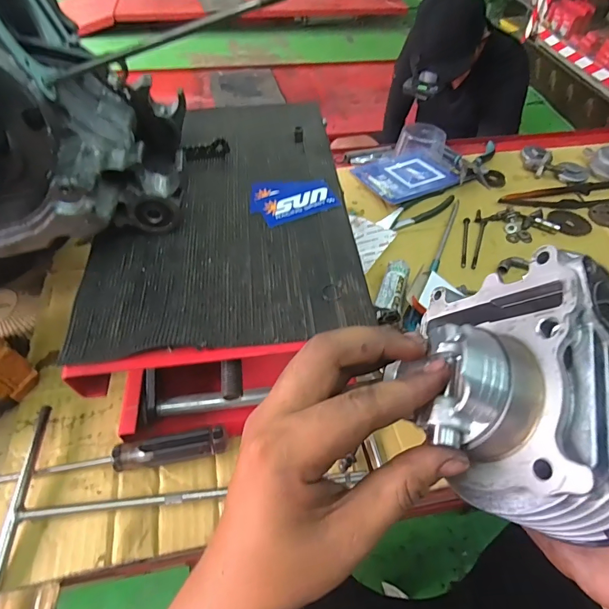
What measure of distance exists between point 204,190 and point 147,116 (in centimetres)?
9.1

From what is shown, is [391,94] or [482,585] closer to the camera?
[482,585]

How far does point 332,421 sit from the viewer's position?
16.4 cm

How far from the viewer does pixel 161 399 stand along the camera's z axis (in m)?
0.39

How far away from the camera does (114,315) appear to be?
11.71 inches

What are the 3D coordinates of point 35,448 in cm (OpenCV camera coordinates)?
(-24.9, 13.3, 36.7)

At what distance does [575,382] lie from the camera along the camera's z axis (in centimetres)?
17.2

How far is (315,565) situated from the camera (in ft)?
0.54

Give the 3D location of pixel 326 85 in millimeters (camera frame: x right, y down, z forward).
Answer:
(115, -1115, 2018)

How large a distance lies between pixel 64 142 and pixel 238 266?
0.518 feet

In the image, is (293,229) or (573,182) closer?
(293,229)

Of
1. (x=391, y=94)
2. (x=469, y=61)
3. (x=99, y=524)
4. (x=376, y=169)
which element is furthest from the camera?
(x=391, y=94)

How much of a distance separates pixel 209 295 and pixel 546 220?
1.797 feet

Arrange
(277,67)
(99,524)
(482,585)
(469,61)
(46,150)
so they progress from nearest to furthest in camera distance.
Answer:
1. (46,150)
2. (99,524)
3. (482,585)
4. (469,61)
5. (277,67)

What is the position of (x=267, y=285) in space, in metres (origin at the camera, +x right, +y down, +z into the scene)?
(-0.030, -0.015, 0.315)

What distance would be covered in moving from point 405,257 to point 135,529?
0.43 meters

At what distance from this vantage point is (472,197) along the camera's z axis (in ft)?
2.10

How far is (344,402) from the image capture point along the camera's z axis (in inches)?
6.72

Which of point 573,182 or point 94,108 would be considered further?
point 573,182

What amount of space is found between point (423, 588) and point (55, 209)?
1061 millimetres

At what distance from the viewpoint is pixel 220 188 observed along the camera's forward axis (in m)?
0.40

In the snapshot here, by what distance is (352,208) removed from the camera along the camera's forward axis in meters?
0.63

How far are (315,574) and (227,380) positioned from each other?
145 mm
